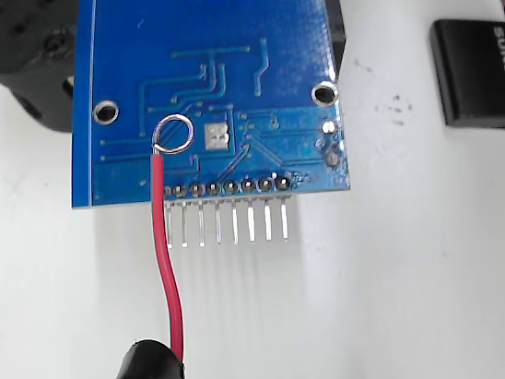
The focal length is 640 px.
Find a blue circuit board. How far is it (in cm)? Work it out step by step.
Position in the image: (193, 83)
Opposite edges: (75, 103), (337, 103)
Apparent span = 337 − 75 = 262 px
Physical span ≈ 8.6 cm
Depth = focal length × physical span / apparent span = 640 × 8.6 / 262 = 21.0 cm
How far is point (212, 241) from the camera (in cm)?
27.2
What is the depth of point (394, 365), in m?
0.255
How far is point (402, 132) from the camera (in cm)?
27.3
